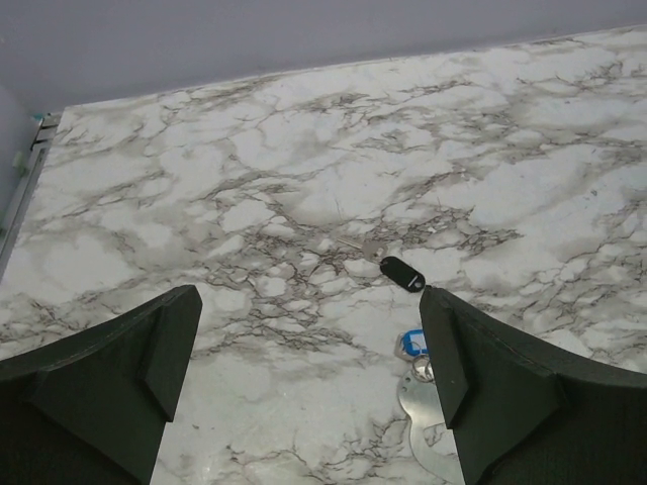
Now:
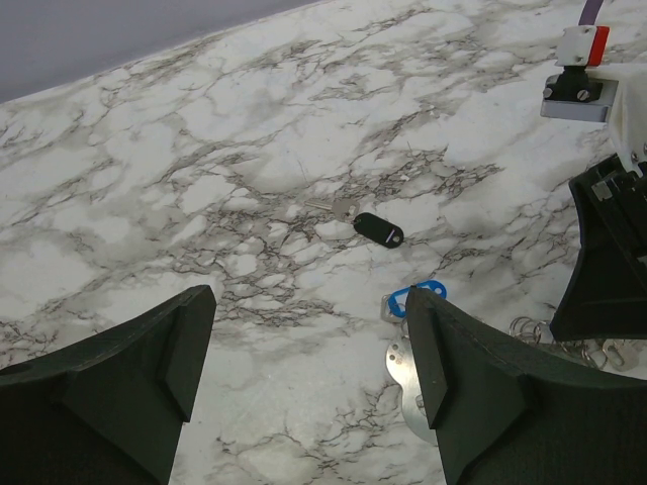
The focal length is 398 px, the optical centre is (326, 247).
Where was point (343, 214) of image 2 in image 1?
[371, 254]
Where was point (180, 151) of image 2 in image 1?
[227, 173]
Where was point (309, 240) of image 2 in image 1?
[337, 274]
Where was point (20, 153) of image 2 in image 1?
[80, 152]
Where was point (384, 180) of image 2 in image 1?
[413, 229]
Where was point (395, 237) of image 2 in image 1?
[417, 283]
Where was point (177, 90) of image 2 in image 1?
[232, 118]
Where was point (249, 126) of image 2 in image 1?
[293, 161]
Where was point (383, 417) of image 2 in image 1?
[387, 450]
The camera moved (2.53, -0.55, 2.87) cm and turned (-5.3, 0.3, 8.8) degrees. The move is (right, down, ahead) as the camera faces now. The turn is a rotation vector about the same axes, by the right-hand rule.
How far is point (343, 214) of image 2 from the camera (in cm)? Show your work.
Same point in image 1: (371, 254)
Lens distortion: small
Without the rotation = (371, 254) rotated by (5.3, -0.3, -8.8) degrees = (367, 210)
Parallax in x = 367 - 343 = 24 px
Pixels from centre = 367 - 326 = 41 px
Depth = (focal length * move right - pixels from centre * move ahead) / parallax = (398 * 2.53 - 41 * 2.87) / 24 = (1006.94 - 117.67) / 24 = 889.27 / 24 = 37.1 cm
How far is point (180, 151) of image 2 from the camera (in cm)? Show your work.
Same point in image 1: (227, 173)
Lens distortion: small
Without the rotation = (227, 173) rotated by (5.3, -0.3, -8.8) degrees = (210, 151)
Parallax in x = 210 - 180 = 30 px
Pixels from centre = 210 - 326 = -116 px
Depth = (focal length * move right - pixels from centre * move ahead) / parallax = (398 * 2.53 - (-116) * 2.87) / 30 = (1006.94 - (-332.92)) / 30 = 1339.86 / 30 = 44.7 cm
